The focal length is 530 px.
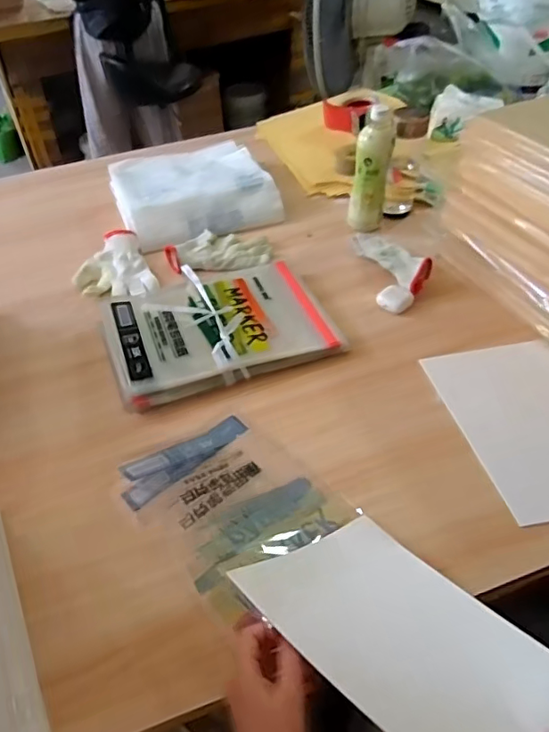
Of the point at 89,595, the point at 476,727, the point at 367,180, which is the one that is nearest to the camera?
the point at 476,727

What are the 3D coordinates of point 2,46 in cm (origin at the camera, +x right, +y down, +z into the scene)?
(-115.6, -135.2, 214.3)

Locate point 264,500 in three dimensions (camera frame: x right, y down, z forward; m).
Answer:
(-0.014, 0.155, 0.605)

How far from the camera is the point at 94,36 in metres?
1.882

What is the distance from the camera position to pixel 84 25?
6.102ft

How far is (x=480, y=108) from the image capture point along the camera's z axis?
120.1 centimetres

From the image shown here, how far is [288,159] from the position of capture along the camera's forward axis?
124.3 centimetres

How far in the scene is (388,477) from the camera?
677 millimetres

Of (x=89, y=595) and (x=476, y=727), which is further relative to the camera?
(x=89, y=595)

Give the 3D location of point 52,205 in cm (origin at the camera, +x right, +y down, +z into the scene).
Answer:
(-50.5, -36.3, 115.3)

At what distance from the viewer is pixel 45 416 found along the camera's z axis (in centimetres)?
69.3

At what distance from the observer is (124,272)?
36.33 inches

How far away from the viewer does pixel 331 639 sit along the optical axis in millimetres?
457

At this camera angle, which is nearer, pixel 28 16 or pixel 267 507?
pixel 267 507

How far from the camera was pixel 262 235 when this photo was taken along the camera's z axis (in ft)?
3.330

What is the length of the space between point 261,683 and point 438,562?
28.1 cm

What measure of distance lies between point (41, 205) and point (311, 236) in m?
0.625

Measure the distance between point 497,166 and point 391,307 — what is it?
23.7cm

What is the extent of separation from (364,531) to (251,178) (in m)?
0.752

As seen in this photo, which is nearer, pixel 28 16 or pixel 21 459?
pixel 21 459

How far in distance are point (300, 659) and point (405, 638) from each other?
102mm

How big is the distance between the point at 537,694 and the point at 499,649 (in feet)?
0.131

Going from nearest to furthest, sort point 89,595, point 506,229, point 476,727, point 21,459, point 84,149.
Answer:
point 476,727, point 89,595, point 21,459, point 506,229, point 84,149
